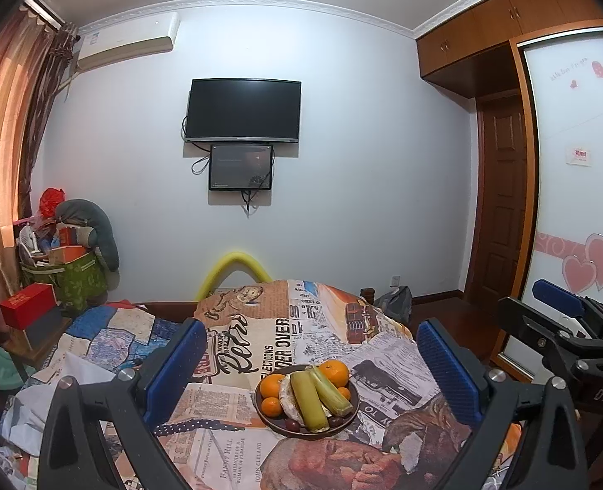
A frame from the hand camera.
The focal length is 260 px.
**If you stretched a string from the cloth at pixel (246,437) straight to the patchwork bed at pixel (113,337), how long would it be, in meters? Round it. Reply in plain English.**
Straight-line distance, the cloth at pixel (246,437) to the patchwork bed at pixel (113,337): 0.78 meters.

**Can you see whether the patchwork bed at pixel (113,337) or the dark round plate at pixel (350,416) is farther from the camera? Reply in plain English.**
Of the patchwork bed at pixel (113,337) and the dark round plate at pixel (350,416), the one sitting further away is the patchwork bed.

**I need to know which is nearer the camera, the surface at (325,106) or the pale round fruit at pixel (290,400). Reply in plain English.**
In the depth comparison of the surface at (325,106) and the pale round fruit at pixel (290,400), the closer one is the pale round fruit at pixel (290,400).

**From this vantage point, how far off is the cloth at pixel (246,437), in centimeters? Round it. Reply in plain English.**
Along the camera's viewing axis, the cloth at pixel (246,437) is 32 centimeters out.

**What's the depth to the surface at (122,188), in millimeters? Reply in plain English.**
In camera coordinates, the surface at (122,188) has a depth of 1380 millimeters.

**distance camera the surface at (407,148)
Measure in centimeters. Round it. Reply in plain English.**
From where the picture was taken, the surface at (407,148) is about 180 centimeters away.

